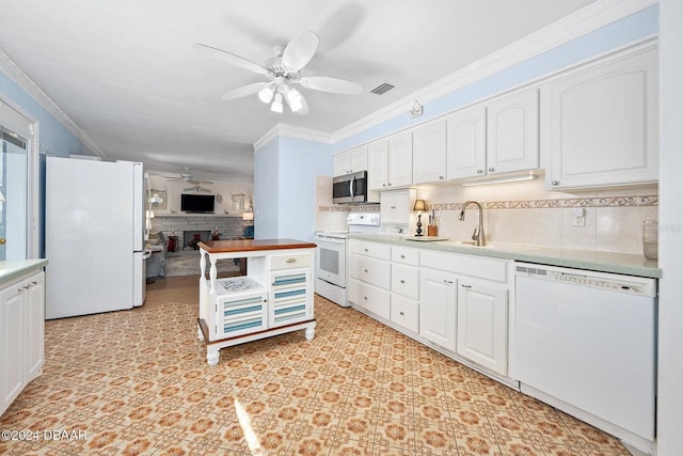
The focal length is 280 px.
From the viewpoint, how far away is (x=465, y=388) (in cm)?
191

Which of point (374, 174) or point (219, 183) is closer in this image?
point (374, 174)

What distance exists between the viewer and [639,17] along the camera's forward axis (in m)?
1.63

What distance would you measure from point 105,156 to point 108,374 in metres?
6.55

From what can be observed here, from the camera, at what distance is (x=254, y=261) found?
2.69 m

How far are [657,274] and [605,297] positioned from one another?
9.5 inches

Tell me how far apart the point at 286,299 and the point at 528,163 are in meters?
2.24

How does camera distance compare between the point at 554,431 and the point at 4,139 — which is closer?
the point at 554,431

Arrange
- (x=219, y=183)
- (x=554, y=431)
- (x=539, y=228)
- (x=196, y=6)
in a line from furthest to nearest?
(x=219, y=183) → (x=539, y=228) → (x=196, y=6) → (x=554, y=431)

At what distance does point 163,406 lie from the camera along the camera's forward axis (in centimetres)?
169

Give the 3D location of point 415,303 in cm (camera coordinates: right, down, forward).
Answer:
(69, 70, 258)

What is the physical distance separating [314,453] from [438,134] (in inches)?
108

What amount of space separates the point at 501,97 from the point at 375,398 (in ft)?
8.12

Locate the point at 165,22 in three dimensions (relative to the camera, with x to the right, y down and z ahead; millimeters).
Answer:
(-1245, -1453, 1976)

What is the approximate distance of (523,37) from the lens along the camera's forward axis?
2076 millimetres

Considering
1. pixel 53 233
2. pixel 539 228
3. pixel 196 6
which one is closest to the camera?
pixel 196 6

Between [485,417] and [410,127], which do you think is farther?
[410,127]

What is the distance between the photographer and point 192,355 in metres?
2.34

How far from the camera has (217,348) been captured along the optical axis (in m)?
2.17

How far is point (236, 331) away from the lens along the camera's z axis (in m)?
2.26

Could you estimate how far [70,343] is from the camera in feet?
8.27

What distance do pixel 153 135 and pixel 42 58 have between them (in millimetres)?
2507

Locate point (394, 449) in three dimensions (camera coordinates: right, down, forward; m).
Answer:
(0.27, 1.11, 1.40)
